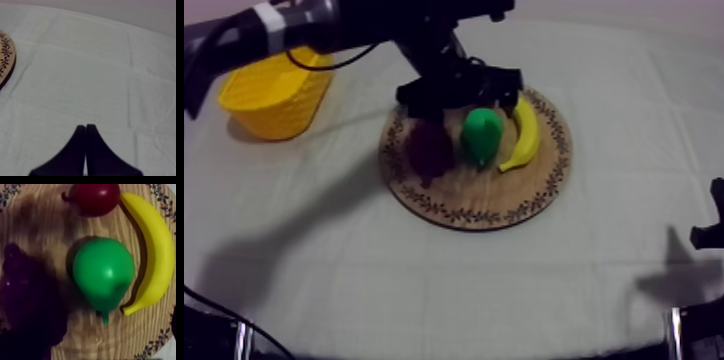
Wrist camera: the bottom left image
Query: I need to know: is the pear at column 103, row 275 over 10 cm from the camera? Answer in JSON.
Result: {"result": true}
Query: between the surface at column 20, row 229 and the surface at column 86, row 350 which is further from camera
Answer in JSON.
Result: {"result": "surface at column 86, row 350"}
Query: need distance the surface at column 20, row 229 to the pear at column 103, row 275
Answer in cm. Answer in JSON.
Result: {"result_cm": 11.6}
